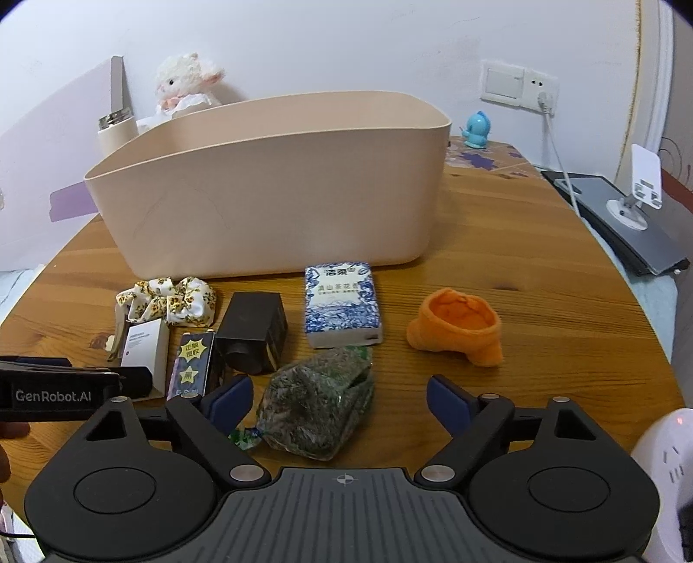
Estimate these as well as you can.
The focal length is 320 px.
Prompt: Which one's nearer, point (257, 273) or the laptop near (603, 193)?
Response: point (257, 273)

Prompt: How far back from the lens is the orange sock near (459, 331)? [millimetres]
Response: around 176 millimetres

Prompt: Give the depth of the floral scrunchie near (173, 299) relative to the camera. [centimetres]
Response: around 21.7 centimetres

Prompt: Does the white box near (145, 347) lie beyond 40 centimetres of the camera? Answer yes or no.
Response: no

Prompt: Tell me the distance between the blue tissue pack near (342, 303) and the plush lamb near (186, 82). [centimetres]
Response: around 55.7 centimetres

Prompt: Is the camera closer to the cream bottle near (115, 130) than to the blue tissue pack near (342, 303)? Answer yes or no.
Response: no

